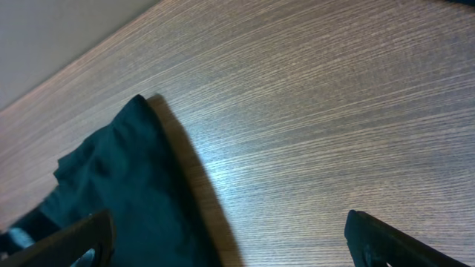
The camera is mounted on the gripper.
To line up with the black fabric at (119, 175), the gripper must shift left.
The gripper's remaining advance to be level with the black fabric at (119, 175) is twenty centimetres.
